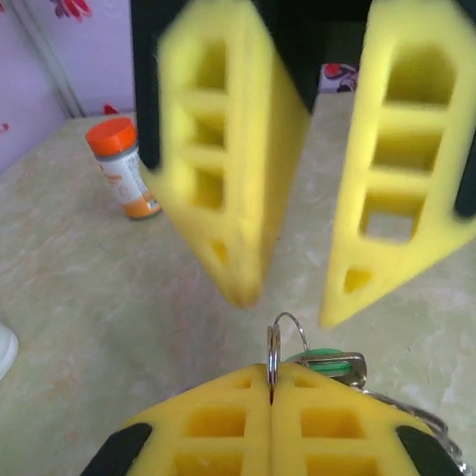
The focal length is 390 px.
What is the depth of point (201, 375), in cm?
29.9
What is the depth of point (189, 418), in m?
0.069
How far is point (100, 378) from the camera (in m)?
0.314
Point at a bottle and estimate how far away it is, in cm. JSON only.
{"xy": [111, 139], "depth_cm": 40.0}
